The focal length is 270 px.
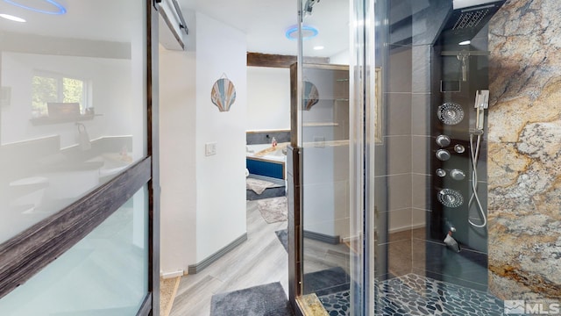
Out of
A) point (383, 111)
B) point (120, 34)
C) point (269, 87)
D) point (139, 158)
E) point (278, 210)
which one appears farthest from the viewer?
point (269, 87)

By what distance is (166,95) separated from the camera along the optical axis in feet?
7.40

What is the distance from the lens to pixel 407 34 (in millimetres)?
1957

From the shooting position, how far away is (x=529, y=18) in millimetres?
1644

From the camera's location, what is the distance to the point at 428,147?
2.07 meters

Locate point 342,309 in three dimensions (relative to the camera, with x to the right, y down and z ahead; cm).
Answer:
(38, 93, 163)

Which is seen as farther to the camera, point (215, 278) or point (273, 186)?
point (273, 186)

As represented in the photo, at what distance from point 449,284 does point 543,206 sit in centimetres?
83

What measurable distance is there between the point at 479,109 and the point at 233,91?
82.6 inches

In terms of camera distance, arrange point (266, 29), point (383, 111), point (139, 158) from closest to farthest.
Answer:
point (139, 158) → point (383, 111) → point (266, 29)

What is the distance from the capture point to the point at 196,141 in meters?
2.34

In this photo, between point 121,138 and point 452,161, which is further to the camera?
point 452,161

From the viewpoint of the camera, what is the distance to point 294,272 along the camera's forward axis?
191 centimetres

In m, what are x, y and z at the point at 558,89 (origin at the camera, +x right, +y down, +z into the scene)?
(1.65, -0.41, 1.58)

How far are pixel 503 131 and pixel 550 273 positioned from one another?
3.04ft

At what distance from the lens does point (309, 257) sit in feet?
6.19

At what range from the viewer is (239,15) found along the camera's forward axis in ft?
7.80

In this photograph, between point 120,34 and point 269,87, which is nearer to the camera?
point 120,34

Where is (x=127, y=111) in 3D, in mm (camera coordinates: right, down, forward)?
(-467, -141, 811)

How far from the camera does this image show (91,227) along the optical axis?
0.57 metres

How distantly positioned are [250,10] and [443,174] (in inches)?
81.6

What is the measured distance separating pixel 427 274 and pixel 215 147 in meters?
2.10

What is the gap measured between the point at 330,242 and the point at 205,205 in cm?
122
